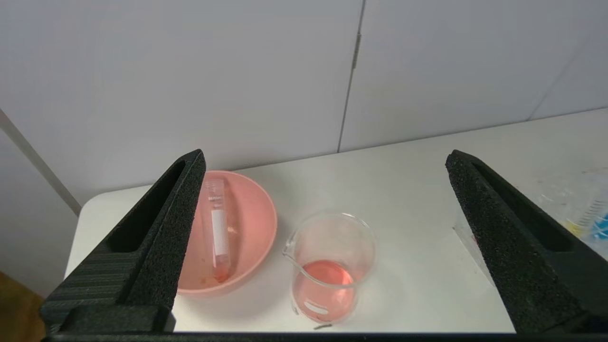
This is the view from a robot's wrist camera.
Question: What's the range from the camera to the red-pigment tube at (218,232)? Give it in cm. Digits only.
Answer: 34.9

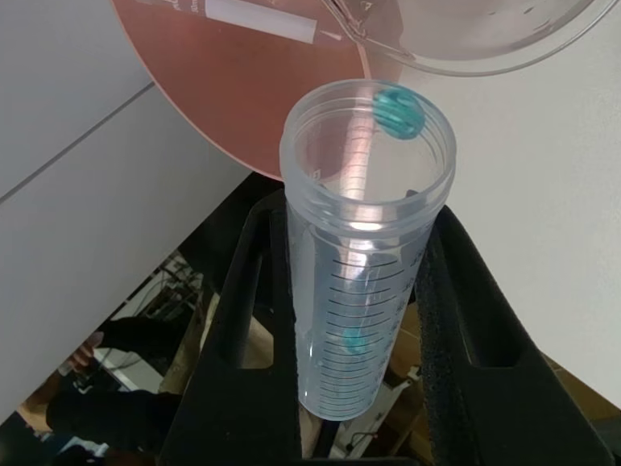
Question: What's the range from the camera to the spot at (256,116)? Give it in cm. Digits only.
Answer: 28.6

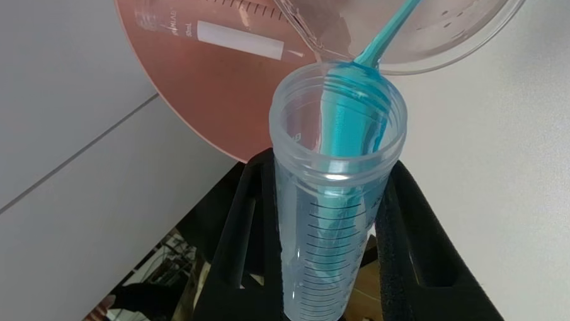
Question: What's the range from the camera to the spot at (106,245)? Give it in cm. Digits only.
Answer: 54.1

